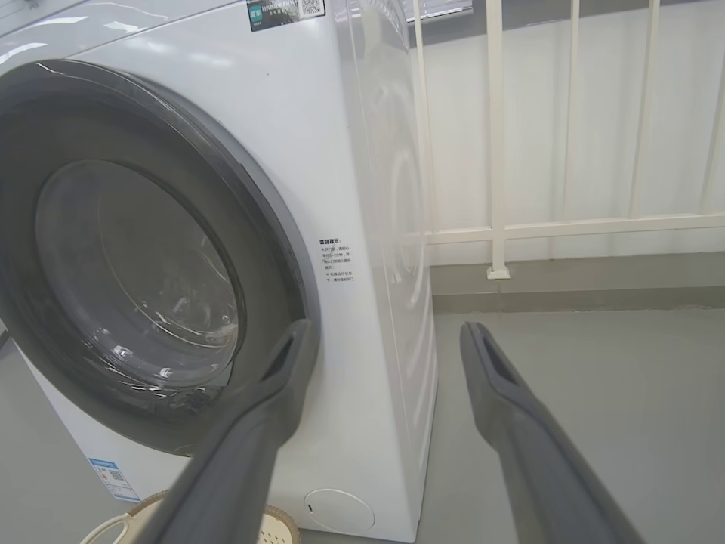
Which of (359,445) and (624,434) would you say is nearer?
(359,445)

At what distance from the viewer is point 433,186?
4.117 ft

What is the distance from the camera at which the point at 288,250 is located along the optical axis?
0.35 m

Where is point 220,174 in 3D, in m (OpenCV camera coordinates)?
(-0.120, -0.082, 0.322)

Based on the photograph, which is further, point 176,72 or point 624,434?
point 624,434

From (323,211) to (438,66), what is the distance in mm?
1000

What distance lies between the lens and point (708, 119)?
99.5 cm

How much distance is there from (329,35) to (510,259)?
3.881 feet

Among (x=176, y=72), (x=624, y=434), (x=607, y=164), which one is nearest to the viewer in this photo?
(x=176, y=72)

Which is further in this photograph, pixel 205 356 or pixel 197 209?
pixel 205 356

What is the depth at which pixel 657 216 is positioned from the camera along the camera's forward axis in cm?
109.5

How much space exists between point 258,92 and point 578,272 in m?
1.18

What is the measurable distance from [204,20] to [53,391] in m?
0.61

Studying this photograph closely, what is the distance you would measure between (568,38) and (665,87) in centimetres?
30.1

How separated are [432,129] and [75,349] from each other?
1.09 meters

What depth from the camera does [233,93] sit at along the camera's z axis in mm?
341

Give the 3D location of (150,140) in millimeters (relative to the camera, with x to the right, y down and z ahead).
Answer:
(-190, -117, 344)

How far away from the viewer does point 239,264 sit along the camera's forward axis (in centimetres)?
37.6

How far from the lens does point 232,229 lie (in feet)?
1.16

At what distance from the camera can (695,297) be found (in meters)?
0.99

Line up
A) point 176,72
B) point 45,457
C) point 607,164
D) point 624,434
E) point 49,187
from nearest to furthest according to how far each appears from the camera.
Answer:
1. point 176,72
2. point 49,187
3. point 624,434
4. point 45,457
5. point 607,164

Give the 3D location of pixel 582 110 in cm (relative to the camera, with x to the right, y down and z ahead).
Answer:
(64.3, -47.2, 108.0)

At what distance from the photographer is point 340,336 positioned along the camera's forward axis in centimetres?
40.6
